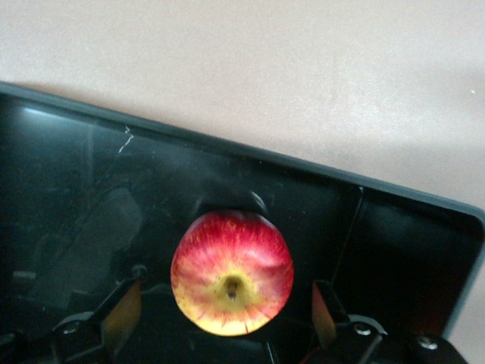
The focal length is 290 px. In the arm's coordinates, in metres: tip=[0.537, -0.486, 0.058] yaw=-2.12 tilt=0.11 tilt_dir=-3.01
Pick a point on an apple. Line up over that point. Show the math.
Apple: at (232, 283)
Where the gripper would land: (226, 295)
Error right in the image ≈ 0.004 m
Error up in the image ≈ 0.006 m
Image right, in the arm's axes = (cos(yaw), sin(yaw)) = (cos(-2.12), sin(-2.12)) = (-0.522, -0.853)
Image up, in the arm's axes = (-sin(yaw), cos(yaw)) = (0.853, -0.522)
Move = error right × image right + error up × image up = 0.004 × (-0.522, -0.853) + 0.006 × (0.853, -0.522) = (0.003, -0.007) m
Target = tip + move = (0.537, -0.486) + (0.003, -0.007) = (0.540, -0.493) m
Length of the move = √(0.003² + (-0.007)²) = 0.008 m
Already lined up (within 0.02 m)? 0.008 < 0.02, so yes
